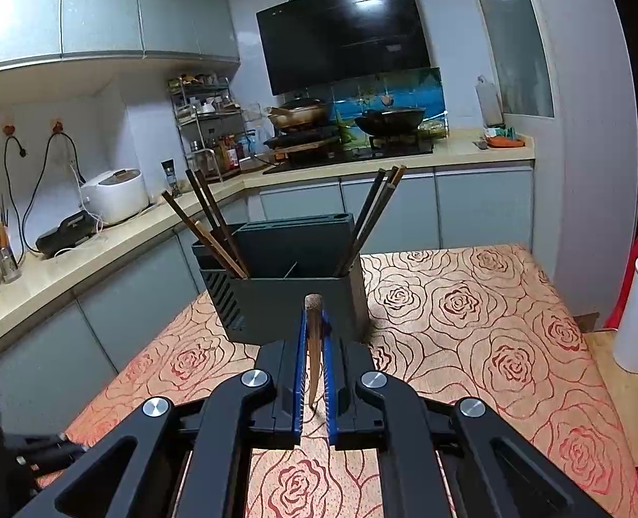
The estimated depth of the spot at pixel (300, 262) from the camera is 40.3 centimetres.
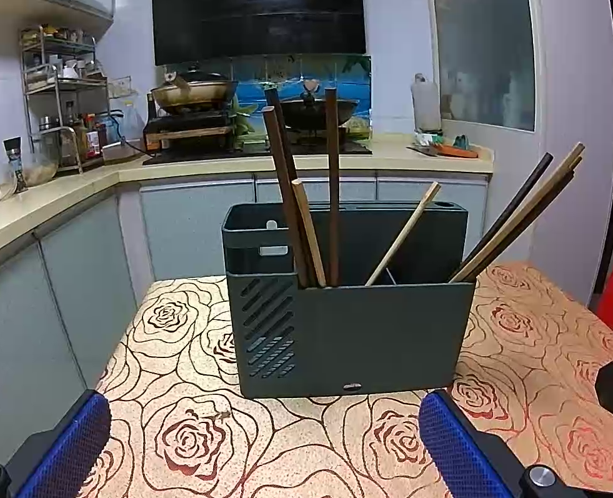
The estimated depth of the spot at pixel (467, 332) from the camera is 43.2 centimetres.
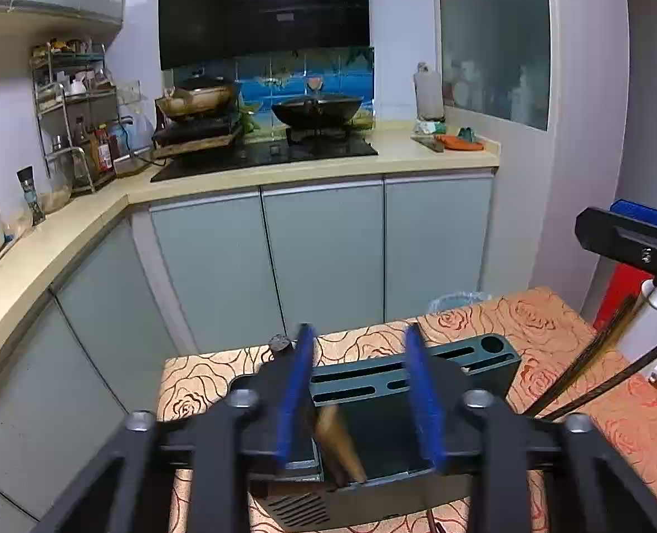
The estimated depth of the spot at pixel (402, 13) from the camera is 116.4 centimetres.
